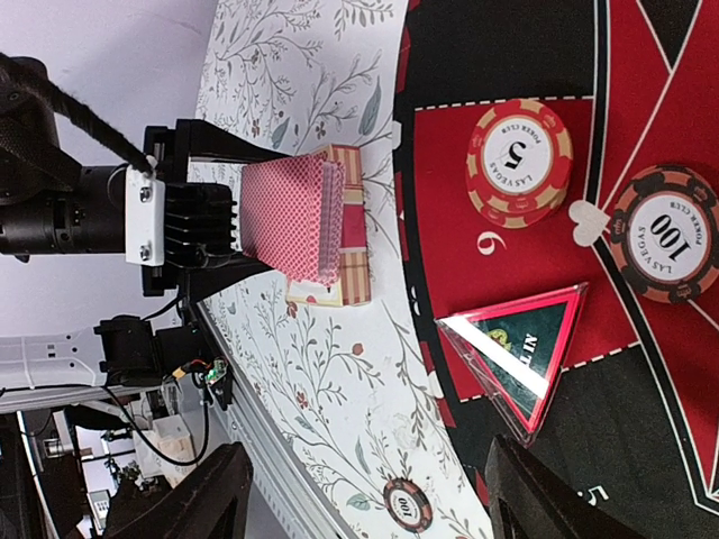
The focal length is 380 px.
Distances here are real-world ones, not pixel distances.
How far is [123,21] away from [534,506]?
0.64 meters

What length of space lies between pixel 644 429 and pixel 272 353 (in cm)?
28.8

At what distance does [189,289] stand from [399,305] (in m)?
0.13

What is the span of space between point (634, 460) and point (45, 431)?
1036 mm

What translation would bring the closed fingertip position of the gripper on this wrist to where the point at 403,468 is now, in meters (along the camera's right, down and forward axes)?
(0.024, 0.067, 0.113)

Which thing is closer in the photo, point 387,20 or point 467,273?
point 467,273

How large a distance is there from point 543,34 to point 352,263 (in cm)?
14.8

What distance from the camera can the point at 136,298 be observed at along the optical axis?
24.49 inches

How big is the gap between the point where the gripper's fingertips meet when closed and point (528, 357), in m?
0.08

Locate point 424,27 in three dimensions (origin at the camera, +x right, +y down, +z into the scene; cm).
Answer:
(3.1, -12.0, 16.4)

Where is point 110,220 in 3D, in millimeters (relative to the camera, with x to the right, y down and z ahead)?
(-145, -27, 188)

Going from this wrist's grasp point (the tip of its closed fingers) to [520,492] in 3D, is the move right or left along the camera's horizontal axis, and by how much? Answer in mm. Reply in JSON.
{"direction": "right", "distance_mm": 36}

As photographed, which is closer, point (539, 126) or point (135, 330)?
point (539, 126)

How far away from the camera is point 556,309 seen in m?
0.13

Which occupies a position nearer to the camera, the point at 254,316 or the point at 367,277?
the point at 367,277

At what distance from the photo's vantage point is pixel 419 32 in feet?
0.55

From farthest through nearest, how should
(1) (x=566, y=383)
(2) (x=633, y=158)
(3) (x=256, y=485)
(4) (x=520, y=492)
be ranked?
1. (3) (x=256, y=485)
2. (1) (x=566, y=383)
3. (2) (x=633, y=158)
4. (4) (x=520, y=492)

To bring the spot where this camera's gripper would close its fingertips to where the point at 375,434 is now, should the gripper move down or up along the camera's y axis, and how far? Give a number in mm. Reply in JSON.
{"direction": "down", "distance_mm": 51}

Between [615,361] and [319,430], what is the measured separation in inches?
8.84

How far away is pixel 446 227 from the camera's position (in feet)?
0.55

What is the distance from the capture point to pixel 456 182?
6.35 inches

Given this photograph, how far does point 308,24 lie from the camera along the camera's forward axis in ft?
0.81

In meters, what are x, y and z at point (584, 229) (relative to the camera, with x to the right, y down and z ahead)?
(0.079, -0.013, 0.120)

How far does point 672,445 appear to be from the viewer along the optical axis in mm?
93

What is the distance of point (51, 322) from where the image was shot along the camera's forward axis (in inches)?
21.01

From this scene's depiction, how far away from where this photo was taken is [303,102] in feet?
0.84

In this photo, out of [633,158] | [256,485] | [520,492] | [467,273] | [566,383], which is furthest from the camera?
[256,485]
